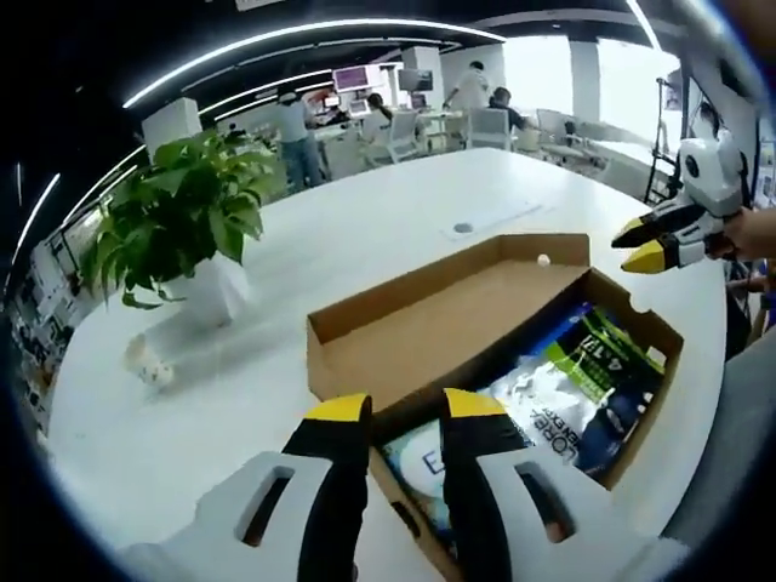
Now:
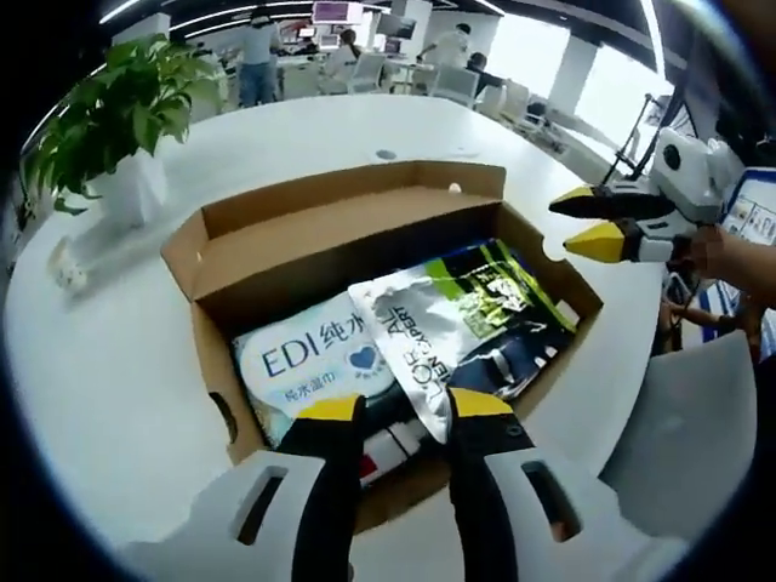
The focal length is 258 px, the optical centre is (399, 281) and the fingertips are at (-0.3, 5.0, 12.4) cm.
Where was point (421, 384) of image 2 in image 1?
[559, 453]
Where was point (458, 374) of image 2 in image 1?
[585, 436]
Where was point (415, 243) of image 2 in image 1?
[531, 330]
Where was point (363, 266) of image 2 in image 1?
[493, 360]
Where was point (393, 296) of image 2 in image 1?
[526, 386]
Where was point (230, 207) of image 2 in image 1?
[341, 313]
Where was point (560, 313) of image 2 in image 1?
[651, 359]
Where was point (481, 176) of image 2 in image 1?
[568, 246]
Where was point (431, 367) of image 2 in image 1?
[565, 438]
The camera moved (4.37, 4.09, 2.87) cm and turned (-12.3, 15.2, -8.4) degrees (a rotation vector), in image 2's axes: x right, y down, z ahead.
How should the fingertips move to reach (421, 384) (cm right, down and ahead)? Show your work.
Same point in image 1: (559, 453)
Lens distortion: too large to triangulate
Depth by eye ≈ 14.0 cm
Right of the camera ≈ 1.3 cm
Down from the camera ≈ 6.0 cm
Offset = (right, down, depth) - fingertips = (1.3, 6.0, 14.0) - (-0.3, 5.0, 12.4) = (1.6, 1.0, 1.6) cm
Between the fingers? no
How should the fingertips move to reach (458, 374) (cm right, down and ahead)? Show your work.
Same point in image 1: (585, 436)
Lens distortion: too large to triangulate
Depth by eye ≈ 14.6 cm
Right of the camera ≈ 3.6 cm
Down from the camera ≈ 5.6 cm
Offset = (right, down, depth) - fingertips = (3.6, 5.6, 14.6) - (-0.3, 5.0, 12.4) = (3.9, 0.6, 2.2) cm
Between the fingers? no
